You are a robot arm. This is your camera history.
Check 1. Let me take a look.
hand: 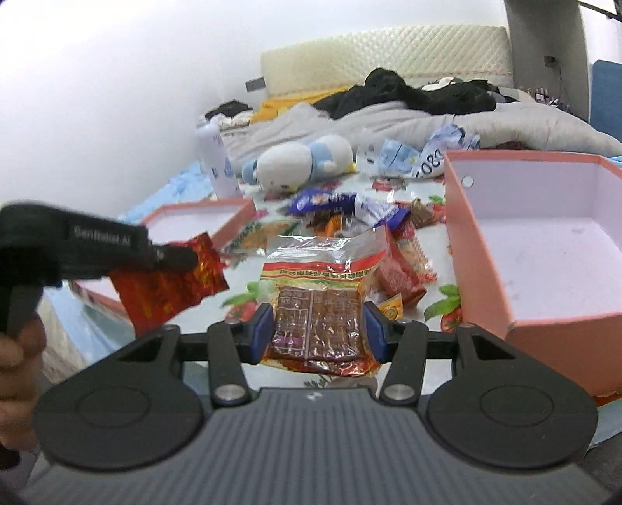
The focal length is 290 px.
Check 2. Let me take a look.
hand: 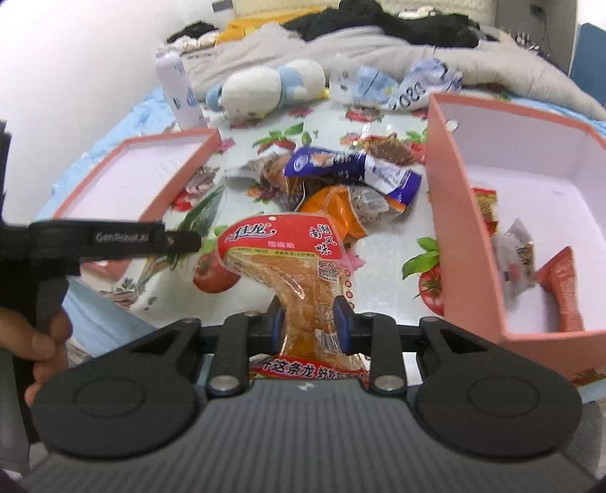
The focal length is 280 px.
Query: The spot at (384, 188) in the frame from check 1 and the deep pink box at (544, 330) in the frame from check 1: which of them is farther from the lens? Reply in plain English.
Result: The spot at (384, 188) in the frame from check 1 lies farther out.
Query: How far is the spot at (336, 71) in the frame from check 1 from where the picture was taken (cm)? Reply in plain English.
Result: Around 175.0 cm.
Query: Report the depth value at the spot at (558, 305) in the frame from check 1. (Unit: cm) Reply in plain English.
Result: The depth is 23.8 cm.
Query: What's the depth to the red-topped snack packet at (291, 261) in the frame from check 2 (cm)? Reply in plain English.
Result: The camera is 14.5 cm from the red-topped snack packet at (291, 261) in the frame from check 2.
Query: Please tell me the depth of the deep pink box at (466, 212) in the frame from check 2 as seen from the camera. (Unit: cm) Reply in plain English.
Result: 19.2 cm from the camera.
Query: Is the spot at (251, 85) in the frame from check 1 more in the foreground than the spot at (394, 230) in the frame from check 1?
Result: nope
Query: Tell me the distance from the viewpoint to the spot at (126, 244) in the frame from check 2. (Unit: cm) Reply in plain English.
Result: About 13.3 cm.
